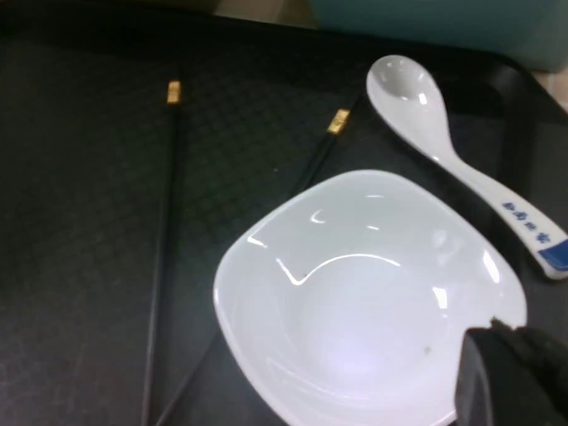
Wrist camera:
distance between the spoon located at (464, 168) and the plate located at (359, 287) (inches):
3.4
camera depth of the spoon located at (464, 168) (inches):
11.8
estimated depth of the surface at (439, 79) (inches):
14.0
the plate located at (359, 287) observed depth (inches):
11.0
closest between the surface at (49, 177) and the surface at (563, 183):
surface at (563, 183)
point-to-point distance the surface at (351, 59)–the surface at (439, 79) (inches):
2.3
